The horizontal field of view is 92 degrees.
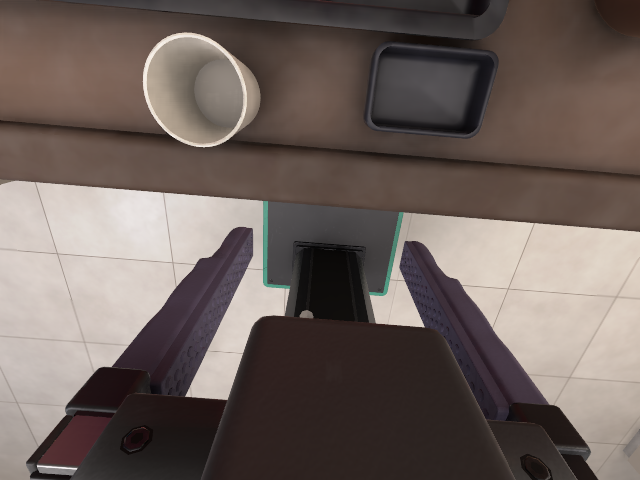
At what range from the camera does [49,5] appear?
23.3cm

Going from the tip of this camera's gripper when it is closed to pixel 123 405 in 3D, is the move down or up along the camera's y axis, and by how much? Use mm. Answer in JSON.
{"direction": "down", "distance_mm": 26}

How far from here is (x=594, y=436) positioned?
5.304ft

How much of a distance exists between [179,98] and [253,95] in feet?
0.188

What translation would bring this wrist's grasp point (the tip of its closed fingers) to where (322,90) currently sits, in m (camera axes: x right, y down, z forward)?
(-0.002, -0.128, 0.086)

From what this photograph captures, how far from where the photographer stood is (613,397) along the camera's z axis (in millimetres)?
1494

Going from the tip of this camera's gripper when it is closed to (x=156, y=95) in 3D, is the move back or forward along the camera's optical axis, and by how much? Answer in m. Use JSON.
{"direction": "forward", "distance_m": 0.032}

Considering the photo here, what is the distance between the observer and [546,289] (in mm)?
1244

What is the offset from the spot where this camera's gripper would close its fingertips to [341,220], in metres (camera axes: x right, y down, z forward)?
(0.057, -0.060, 0.707)

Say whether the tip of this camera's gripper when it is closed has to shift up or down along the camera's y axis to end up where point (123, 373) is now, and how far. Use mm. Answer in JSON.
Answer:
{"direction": "down", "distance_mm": 27}

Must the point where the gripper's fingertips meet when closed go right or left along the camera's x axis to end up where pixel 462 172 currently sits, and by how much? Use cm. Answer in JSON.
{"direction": "right", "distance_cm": 11.7}

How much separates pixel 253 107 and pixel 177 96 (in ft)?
0.183

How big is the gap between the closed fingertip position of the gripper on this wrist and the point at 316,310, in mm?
486

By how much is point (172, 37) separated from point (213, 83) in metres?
0.067

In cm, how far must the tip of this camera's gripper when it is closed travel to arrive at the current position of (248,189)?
13.1

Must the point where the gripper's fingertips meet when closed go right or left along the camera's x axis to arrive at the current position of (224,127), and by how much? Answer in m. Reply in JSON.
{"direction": "left", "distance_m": 0.084}

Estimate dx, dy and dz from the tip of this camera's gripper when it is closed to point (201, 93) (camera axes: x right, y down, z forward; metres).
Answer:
(-0.100, -0.123, 0.080)

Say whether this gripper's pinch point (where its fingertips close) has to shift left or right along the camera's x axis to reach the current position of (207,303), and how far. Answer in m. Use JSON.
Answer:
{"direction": "left", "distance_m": 0.042}

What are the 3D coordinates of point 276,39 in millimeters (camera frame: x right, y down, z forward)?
(-34, -156, 240)

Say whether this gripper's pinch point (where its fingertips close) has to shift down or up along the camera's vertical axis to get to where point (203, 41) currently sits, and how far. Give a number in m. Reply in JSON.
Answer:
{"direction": "up", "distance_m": 0.123}
